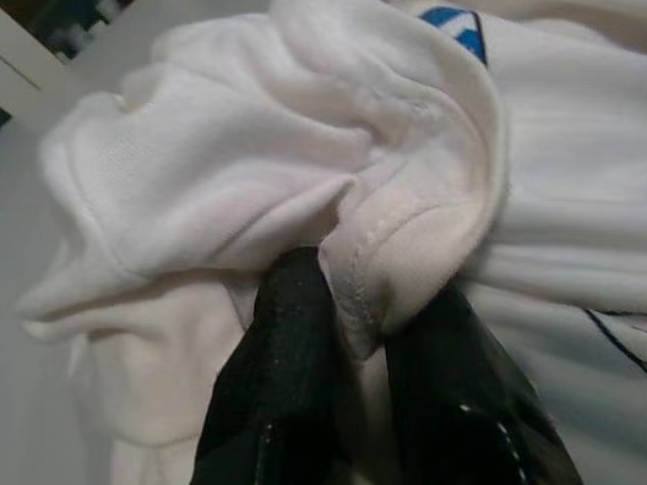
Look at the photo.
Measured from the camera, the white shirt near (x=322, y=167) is 9.2 cm away.
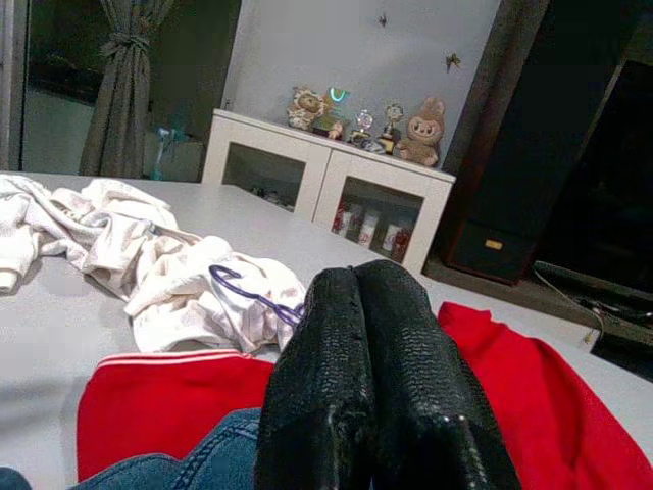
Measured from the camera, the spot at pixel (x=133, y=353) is 30.0 cm away.
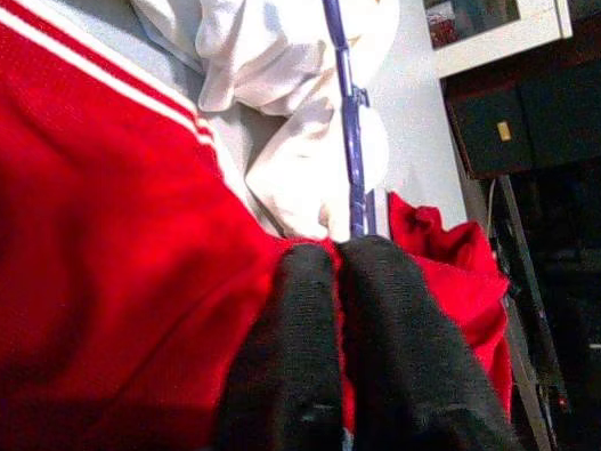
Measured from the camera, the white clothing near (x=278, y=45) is 15.8 cm away.
